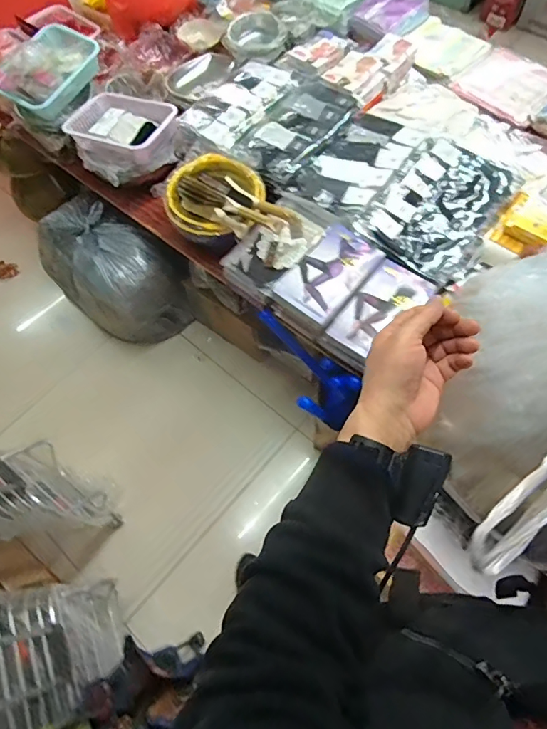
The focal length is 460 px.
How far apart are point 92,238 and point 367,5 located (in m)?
1.393

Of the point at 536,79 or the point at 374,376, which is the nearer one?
the point at 374,376

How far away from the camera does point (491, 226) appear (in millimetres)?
1192

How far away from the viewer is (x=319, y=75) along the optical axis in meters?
1.556

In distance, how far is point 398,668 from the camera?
0.330 metres

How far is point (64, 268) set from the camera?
1752mm

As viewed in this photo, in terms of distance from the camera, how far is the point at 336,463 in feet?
1.367

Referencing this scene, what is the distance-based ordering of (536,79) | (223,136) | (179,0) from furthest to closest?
1. (179,0)
2. (536,79)
3. (223,136)

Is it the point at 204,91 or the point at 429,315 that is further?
the point at 204,91

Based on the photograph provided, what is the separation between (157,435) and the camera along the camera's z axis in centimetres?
169.9

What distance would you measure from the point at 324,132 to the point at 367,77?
343mm

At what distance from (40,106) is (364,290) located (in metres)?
1.190

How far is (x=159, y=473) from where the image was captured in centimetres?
163.0

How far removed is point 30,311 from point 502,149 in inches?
81.30

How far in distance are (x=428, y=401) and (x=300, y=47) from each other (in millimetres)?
1667

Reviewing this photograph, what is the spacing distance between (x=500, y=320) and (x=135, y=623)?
1381 millimetres

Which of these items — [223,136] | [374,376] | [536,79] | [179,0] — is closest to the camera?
[374,376]

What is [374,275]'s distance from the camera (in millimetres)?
1177

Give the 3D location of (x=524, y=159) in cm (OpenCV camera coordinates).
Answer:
(80.7, -66.0, 149.2)

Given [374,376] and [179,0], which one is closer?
[374,376]

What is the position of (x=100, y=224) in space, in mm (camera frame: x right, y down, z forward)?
(-595, -482, 1599)

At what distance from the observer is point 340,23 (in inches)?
70.87

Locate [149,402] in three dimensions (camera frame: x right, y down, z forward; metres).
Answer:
(-0.471, 0.144, 1.758)
